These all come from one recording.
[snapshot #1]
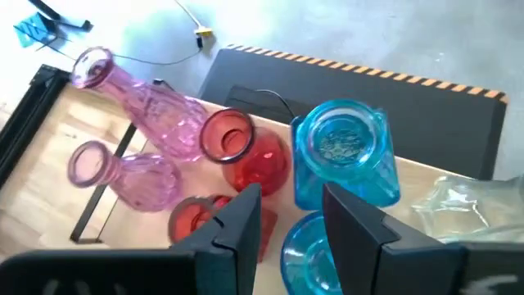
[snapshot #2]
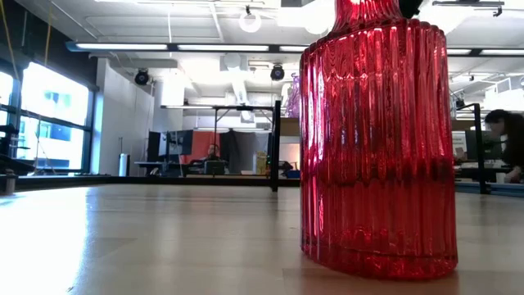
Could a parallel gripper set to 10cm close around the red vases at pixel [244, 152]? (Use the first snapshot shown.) yep
